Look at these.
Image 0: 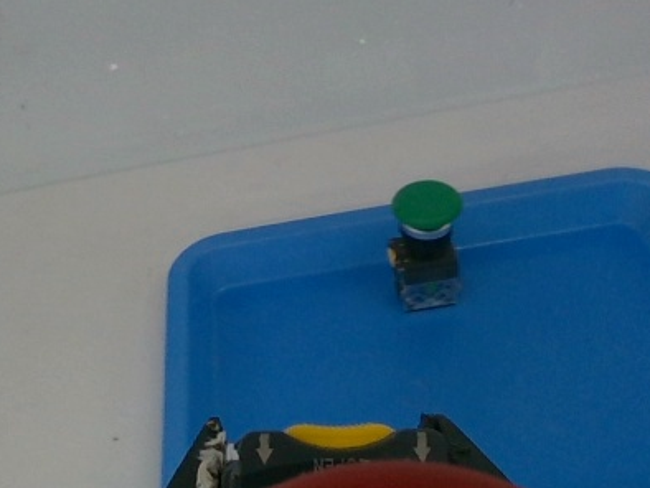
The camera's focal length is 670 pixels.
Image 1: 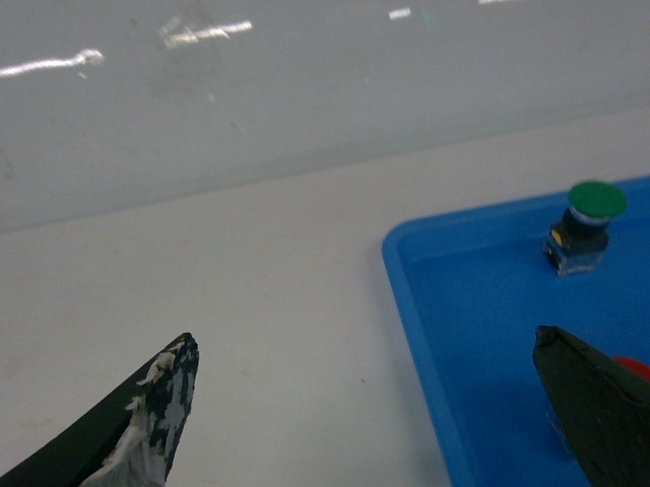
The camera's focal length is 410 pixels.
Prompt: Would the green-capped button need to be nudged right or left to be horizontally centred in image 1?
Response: left

